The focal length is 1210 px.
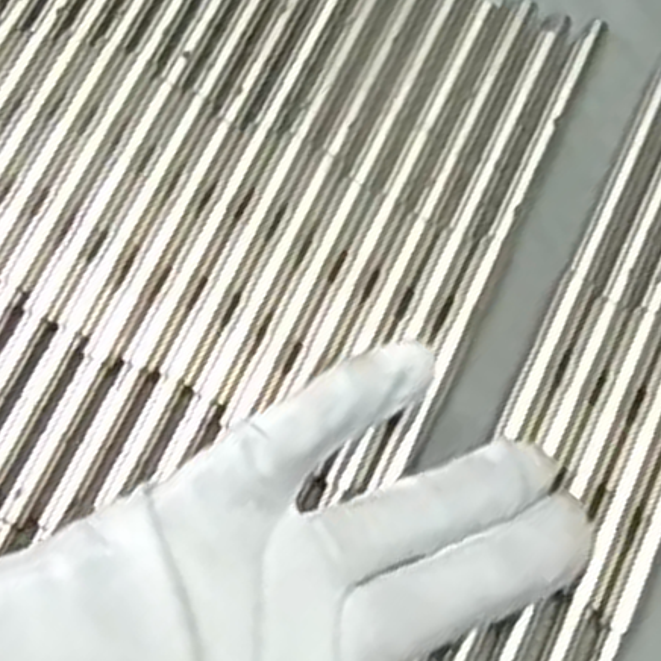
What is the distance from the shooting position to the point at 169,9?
13.31 inches

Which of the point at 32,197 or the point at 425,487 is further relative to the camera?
the point at 32,197

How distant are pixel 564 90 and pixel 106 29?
0.130 meters

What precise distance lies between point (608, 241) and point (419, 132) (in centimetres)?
5.8

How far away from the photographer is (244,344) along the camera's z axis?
313 millimetres

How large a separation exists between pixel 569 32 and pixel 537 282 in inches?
2.90

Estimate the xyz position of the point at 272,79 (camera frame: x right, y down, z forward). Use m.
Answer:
(-0.016, -0.070, 0.333)

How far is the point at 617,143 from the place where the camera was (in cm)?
32.8

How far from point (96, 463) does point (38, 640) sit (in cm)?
7.0

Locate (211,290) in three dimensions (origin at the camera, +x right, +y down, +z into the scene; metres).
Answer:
(-0.031, -0.011, 0.317)

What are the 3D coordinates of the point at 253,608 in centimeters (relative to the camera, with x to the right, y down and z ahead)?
(-1.6, 5.9, 26.1)

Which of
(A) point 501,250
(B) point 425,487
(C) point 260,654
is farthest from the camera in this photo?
(A) point 501,250

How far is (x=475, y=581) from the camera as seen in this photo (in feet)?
0.921

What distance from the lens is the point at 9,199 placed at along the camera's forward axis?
324 mm

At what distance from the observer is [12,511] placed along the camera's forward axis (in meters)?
0.303

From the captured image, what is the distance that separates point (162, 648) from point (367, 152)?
0.145 m

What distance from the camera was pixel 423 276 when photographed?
12.47 inches

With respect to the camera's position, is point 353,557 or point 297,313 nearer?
point 353,557

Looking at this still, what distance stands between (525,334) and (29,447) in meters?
0.130

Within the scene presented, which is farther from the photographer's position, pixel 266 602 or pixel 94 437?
pixel 94 437

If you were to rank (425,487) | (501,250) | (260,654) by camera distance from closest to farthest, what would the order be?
(260,654) → (425,487) → (501,250)

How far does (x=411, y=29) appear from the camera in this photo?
0.336 m

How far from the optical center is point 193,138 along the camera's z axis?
0.327 meters
